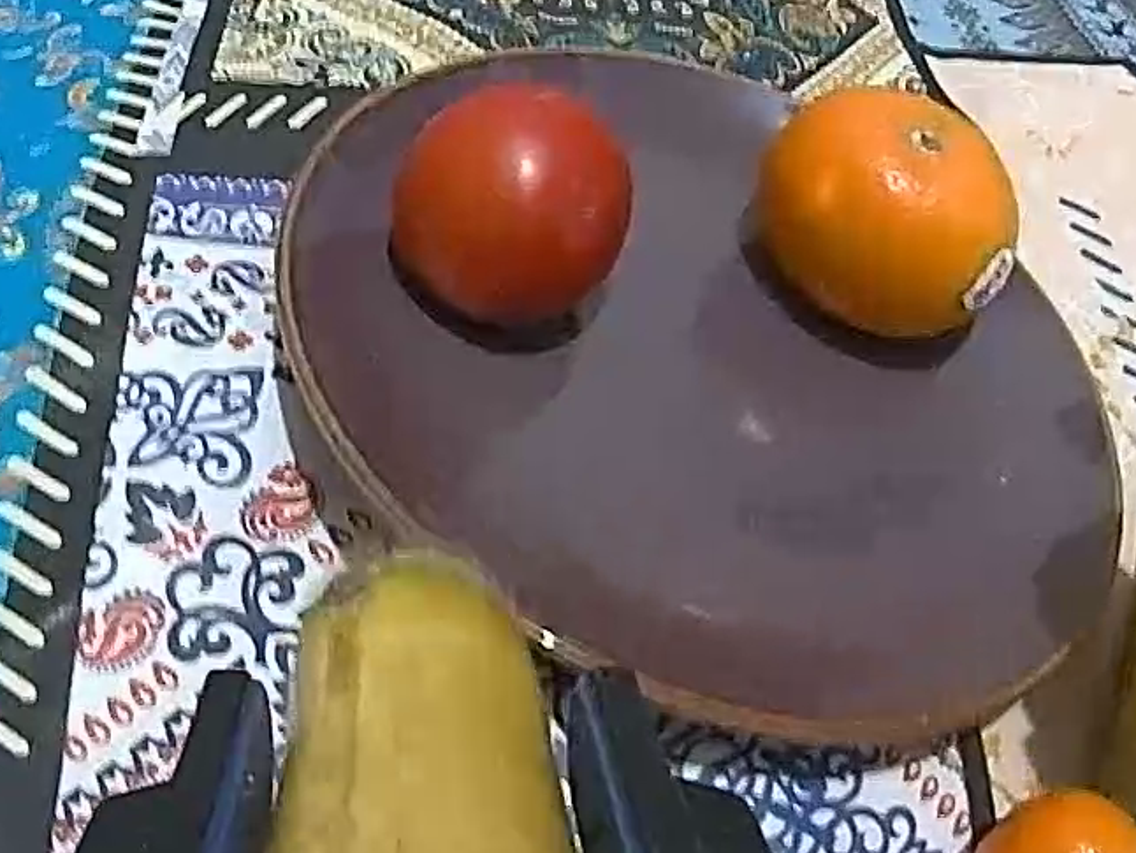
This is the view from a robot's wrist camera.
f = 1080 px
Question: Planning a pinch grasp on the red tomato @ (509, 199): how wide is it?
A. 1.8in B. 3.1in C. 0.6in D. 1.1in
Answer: A.

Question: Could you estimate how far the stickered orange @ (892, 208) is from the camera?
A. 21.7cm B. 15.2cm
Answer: A.

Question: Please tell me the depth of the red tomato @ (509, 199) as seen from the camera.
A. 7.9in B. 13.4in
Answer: A.

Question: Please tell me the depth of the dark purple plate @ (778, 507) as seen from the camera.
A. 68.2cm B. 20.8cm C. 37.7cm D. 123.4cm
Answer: B.

